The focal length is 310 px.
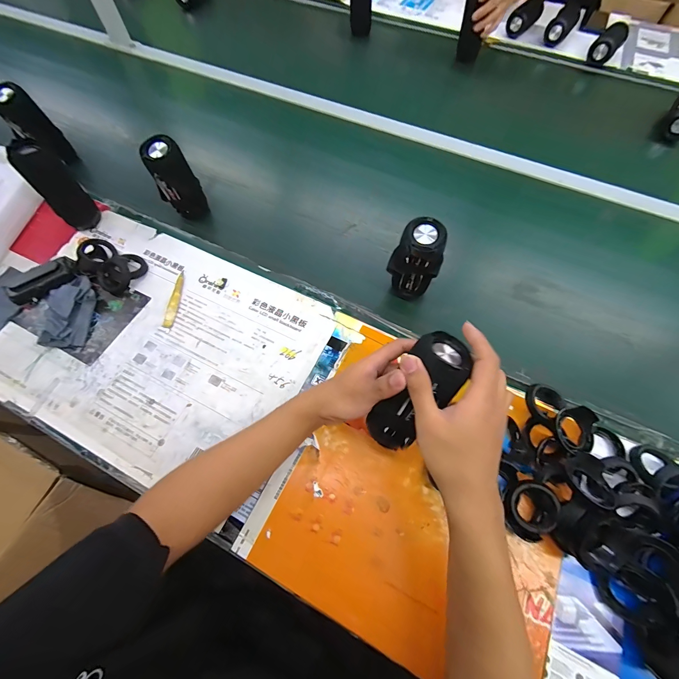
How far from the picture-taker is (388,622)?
371mm

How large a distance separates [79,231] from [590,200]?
111.9cm

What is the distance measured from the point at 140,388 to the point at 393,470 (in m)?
0.41

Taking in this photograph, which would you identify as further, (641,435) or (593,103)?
(593,103)

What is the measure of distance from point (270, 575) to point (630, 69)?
5.051ft

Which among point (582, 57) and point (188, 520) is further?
point (582, 57)

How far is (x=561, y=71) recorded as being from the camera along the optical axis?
38.50 inches

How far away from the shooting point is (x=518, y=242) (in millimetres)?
870

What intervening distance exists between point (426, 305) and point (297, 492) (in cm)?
77.4

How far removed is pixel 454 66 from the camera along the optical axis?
1.00 metres

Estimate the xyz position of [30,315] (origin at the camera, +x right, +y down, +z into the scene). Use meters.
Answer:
(-0.544, -0.042, 0.552)

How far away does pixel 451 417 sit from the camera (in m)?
0.30

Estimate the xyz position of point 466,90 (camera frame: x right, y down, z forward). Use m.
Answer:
(0.415, -0.813, 1.025)

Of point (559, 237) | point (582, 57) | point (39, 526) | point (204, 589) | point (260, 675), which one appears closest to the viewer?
point (260, 675)

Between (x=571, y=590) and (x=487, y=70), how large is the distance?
57.00 inches

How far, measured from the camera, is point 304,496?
1.389 ft

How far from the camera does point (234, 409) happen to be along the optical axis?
0.48m

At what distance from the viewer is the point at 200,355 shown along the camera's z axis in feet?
1.69

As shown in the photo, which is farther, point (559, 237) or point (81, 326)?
point (559, 237)

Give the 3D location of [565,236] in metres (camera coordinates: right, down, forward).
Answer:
(0.579, -0.263, 0.803)

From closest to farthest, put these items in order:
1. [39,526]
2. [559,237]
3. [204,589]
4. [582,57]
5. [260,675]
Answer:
[260,675] < [204,589] < [39,526] < [559,237] < [582,57]

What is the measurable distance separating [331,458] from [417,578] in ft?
0.57

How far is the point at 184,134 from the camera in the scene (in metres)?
0.78
